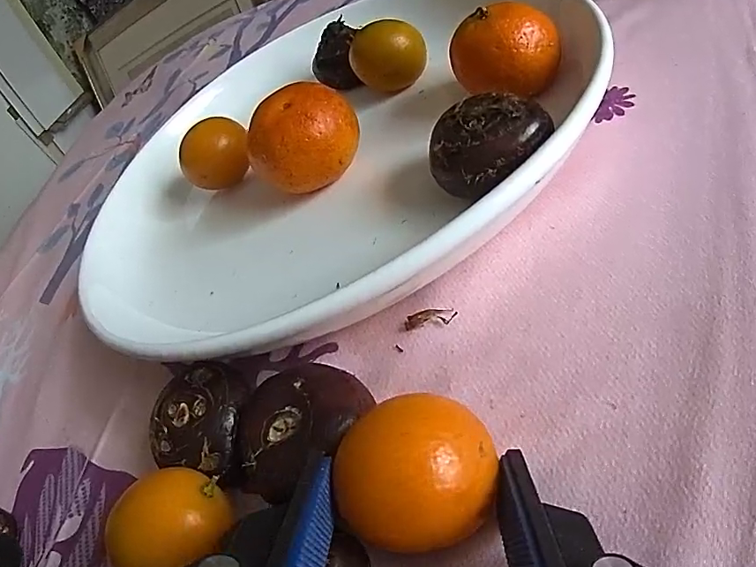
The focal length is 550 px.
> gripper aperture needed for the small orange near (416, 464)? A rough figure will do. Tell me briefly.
Probably around 35 millimetres.
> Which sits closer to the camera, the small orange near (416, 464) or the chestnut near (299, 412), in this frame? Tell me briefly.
The small orange.
